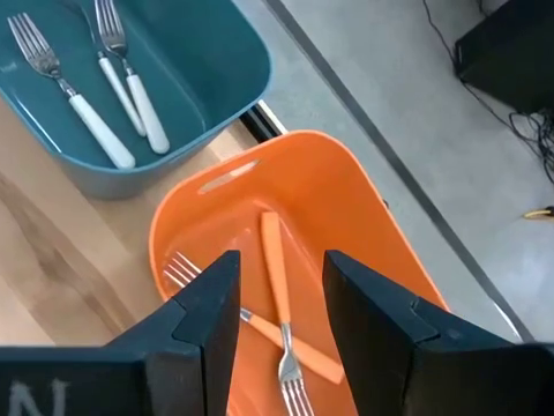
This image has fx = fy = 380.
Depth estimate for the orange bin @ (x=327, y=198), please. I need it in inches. 14.0 inches from the camera.
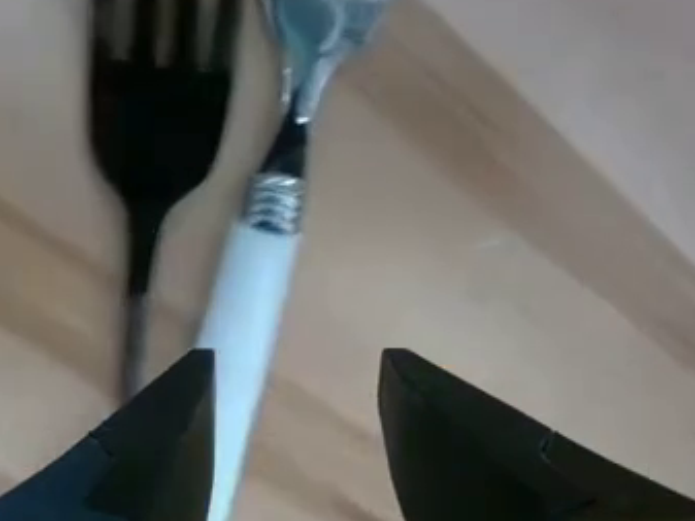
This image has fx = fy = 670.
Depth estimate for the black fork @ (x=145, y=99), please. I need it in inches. 4.6 inches from the camera.
